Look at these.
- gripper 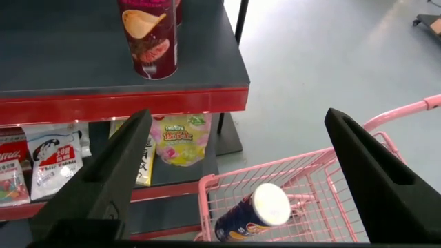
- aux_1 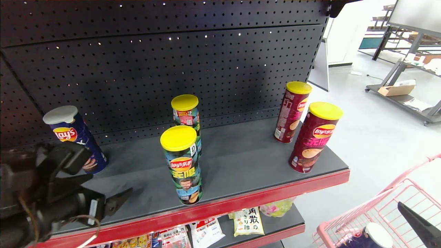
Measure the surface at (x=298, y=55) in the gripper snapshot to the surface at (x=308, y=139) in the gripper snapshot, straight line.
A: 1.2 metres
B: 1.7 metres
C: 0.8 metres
C
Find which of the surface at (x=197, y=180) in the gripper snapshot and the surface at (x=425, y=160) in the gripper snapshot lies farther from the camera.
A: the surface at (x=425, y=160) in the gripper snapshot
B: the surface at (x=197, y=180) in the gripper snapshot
A
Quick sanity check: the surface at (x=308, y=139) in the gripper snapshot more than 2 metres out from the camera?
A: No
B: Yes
A
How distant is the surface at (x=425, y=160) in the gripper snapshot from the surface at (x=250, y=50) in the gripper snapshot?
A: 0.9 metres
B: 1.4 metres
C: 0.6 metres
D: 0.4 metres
B
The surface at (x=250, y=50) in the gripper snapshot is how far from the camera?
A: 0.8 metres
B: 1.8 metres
B
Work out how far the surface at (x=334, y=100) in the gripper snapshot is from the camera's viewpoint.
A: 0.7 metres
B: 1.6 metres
B
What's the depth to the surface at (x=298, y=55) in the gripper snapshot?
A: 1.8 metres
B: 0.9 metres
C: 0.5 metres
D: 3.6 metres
A
